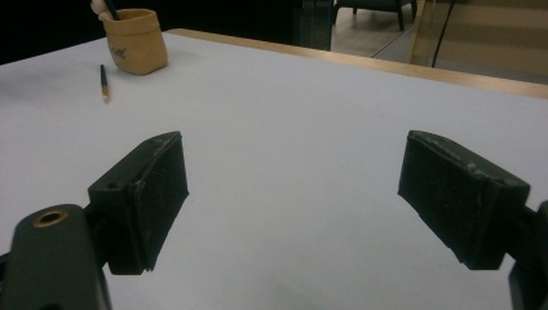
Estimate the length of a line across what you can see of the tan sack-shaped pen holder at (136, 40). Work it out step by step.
Physical size ≈ 7.8 cm
Edges: (108, 48), (161, 34)
Size in pixels = √((161 − 108)² + (48 − 34)²) = 55 px
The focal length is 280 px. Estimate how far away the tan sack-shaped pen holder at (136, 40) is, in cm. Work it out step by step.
Distance = focal length × physical size / size in pixels = 280 × 7.8 / 55 = 39.7 cm
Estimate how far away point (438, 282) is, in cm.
15.1
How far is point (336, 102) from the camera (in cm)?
32.0
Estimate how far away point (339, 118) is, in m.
0.294
